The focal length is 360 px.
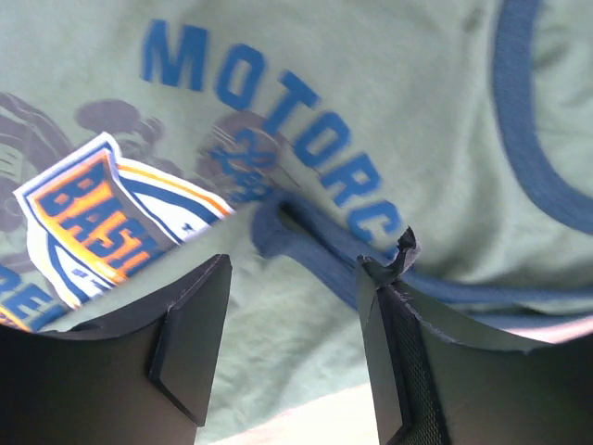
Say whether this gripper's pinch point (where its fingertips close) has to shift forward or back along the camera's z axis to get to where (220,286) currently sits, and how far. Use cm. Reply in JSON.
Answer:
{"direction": "back", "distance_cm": 1.8}

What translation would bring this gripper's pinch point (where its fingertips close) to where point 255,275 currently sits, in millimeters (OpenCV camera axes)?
(-22, 13, 58)

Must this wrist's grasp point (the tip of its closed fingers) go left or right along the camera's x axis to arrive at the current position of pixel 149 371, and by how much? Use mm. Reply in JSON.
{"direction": "left", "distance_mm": 27}

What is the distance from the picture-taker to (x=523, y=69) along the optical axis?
0.512 feet

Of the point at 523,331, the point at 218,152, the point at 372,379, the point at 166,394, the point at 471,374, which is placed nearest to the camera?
the point at 471,374

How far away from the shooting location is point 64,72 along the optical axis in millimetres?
173

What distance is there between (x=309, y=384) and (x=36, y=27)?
0.244 m

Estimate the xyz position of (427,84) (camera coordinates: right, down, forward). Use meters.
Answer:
(0.059, -0.062, 0.163)

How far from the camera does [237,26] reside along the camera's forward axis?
160 mm

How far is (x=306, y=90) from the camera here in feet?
0.551

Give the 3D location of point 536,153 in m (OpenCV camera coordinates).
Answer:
(0.112, -0.032, 0.169)

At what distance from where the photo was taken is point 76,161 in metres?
0.189

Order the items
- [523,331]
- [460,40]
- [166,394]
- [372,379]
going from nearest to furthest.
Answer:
[166,394], [372,379], [460,40], [523,331]

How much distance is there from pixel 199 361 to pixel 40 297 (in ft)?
0.578

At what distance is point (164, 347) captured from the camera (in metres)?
0.079

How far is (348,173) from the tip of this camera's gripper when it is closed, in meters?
0.060

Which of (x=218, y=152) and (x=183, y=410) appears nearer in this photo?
(x=183, y=410)

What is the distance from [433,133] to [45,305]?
0.248m

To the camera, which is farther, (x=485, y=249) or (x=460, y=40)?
(x=485, y=249)

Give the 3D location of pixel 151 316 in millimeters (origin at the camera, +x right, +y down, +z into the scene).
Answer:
(-33, 21, 82)

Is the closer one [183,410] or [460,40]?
[183,410]

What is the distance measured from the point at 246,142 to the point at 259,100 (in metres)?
0.021

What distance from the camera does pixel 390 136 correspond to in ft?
0.568

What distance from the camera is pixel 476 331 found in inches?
2.92

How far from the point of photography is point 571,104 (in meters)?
0.162

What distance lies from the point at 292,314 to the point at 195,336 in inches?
4.67

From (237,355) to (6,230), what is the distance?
15.4cm
